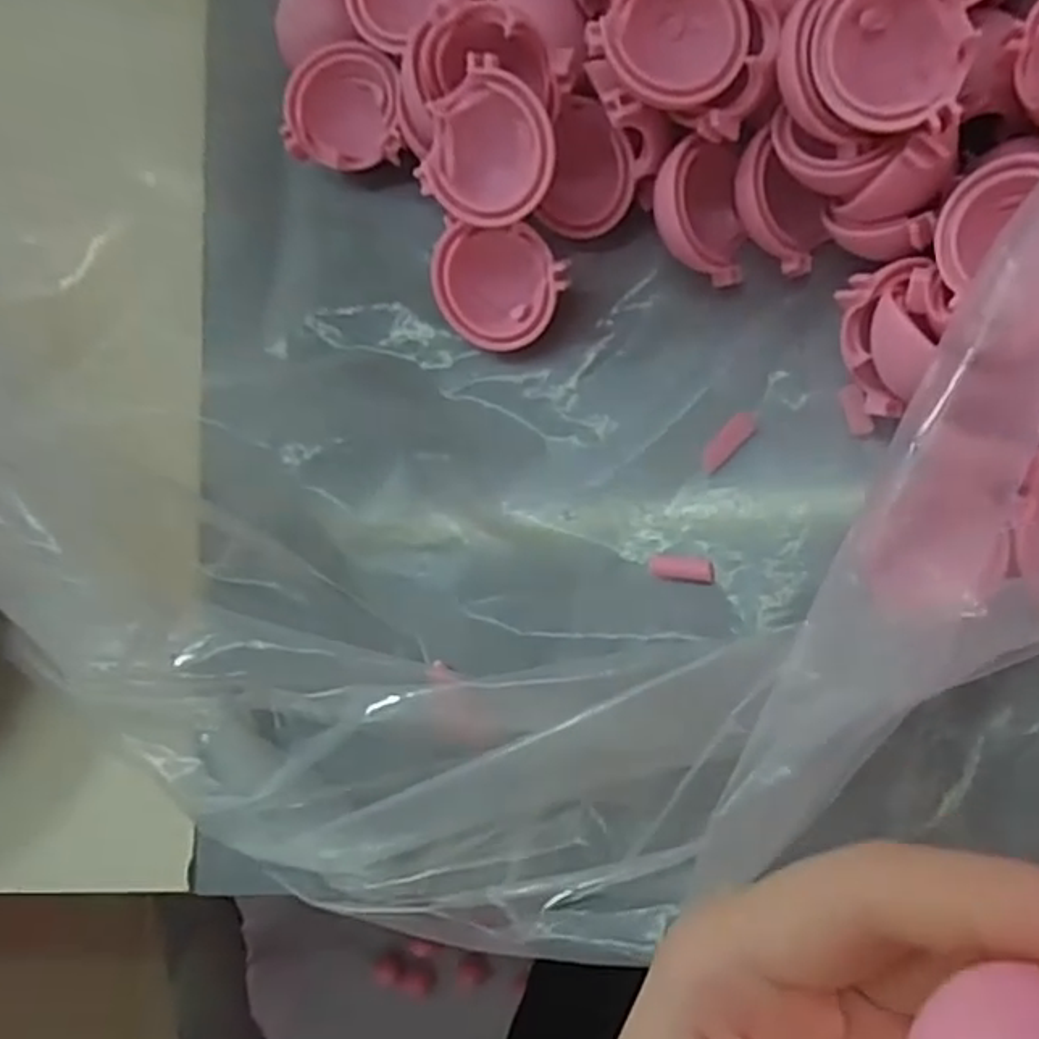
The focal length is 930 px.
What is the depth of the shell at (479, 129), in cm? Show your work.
Edges: (486, 53), (486, 227)
Actual span ≈ 3.8 cm
Apparent span = 227 − 53 = 174 px
Depth = focal length × actual span ÷ apparent span = 930 × 3.8 ÷ 174 = 20.3 cm
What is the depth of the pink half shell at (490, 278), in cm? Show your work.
Edges: (431, 286), (566, 286)
Actual span ≈ 3.2 cm
Apparent span = 566 − 431 = 135 px
Depth = focal length × actual span ÷ apparent span = 930 × 3.2 ÷ 135 = 22.0 cm
